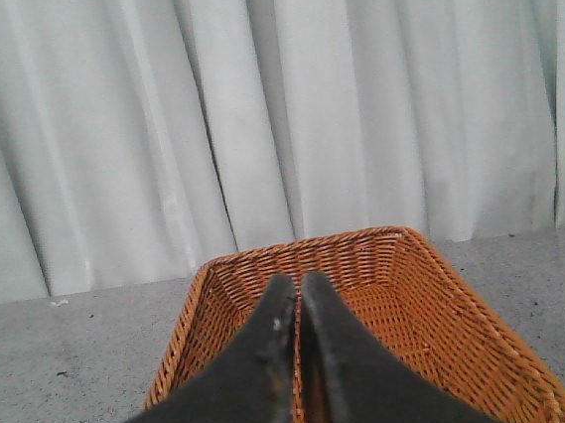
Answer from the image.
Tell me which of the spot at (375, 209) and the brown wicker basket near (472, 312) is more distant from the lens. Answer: The spot at (375, 209)
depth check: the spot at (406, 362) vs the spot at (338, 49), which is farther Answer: The spot at (338, 49)
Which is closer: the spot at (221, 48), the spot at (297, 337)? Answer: The spot at (297, 337)
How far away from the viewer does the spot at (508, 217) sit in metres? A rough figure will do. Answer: 0.65 m
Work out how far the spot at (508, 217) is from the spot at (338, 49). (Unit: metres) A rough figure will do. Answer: 0.32 m
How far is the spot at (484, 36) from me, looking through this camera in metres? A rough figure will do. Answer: 0.58 m
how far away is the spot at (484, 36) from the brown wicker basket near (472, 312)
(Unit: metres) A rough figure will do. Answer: 0.37 m
